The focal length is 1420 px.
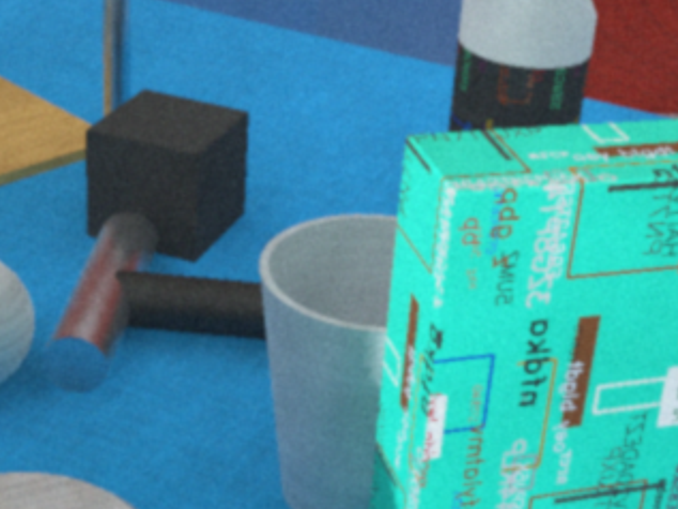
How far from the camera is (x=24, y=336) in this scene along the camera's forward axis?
562 mm

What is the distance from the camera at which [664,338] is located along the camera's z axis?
394 mm

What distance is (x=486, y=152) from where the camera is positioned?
373mm

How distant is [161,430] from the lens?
56.3 cm

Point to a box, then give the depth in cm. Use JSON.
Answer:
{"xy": [544, 403], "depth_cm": 39.3}

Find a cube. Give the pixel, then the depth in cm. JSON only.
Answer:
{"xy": [170, 170], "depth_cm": 66.2}

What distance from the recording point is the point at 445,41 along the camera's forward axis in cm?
166.9

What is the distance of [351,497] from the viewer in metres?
0.502

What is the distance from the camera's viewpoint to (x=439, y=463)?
392 mm

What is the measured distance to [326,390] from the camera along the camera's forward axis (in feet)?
1.567
